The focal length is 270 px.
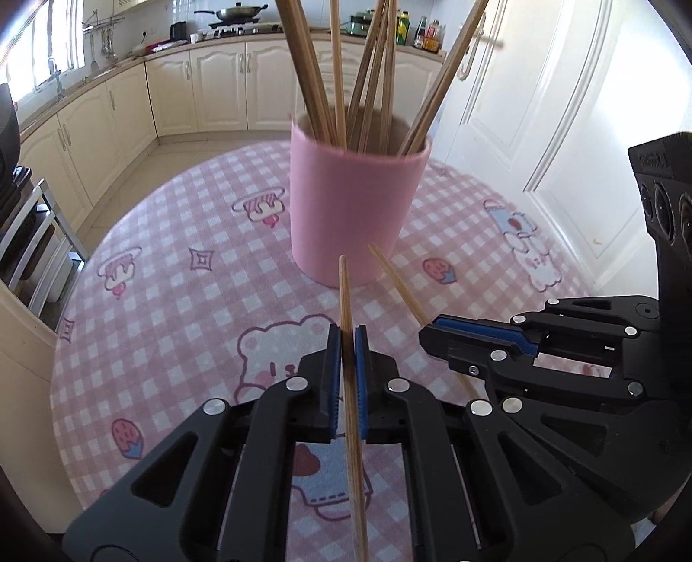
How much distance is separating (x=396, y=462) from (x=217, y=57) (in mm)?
1937

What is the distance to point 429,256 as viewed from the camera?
0.746 feet

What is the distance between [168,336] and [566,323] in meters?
0.238

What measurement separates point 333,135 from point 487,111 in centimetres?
62.0

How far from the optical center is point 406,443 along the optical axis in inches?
2.39

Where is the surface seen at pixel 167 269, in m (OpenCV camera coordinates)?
(-0.147, 0.002, 0.181)

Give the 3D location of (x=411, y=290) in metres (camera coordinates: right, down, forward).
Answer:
(0.048, 0.018, 0.203)

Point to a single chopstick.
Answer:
(346, 294)

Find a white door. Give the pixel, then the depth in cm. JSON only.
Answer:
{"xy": [541, 130], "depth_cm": 36.6}

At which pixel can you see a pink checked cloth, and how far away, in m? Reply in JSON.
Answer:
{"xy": [173, 303], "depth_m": 0.165}

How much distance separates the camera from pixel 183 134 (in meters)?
1.551

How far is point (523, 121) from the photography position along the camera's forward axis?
1.342ft

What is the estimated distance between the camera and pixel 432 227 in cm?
25.2

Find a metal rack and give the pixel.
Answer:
(35, 239)

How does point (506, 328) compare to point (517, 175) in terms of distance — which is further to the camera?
point (517, 175)

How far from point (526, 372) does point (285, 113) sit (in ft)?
6.080

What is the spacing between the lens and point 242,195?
0.801ft

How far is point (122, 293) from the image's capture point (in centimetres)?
16.0

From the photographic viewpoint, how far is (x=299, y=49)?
71 mm

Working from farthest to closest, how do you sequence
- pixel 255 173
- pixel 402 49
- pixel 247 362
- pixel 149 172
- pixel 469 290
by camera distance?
pixel 149 172, pixel 402 49, pixel 255 173, pixel 469 290, pixel 247 362

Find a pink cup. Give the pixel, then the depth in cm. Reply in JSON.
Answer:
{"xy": [357, 208], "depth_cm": 13.6}

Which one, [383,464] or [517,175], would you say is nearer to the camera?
[383,464]
